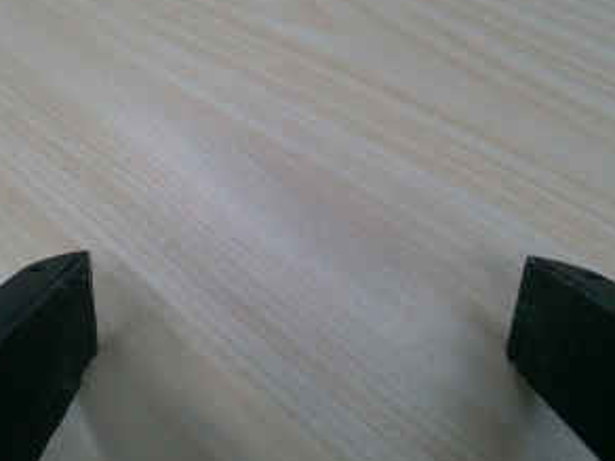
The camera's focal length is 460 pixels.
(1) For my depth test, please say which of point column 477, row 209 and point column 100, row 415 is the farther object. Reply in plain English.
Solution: Of point column 477, row 209 and point column 100, row 415, the more remote from the camera is point column 477, row 209.
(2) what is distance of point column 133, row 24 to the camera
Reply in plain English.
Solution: The distance from the camera to point column 133, row 24 is 14.4 cm.
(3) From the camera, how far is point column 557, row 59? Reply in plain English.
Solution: The estimated depth of point column 557, row 59 from the camera is 15.2 cm.
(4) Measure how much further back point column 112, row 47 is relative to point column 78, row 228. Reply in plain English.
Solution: The additional distance from the camera to point column 112, row 47, beyond point column 78, row 228, is 3.0 cm.
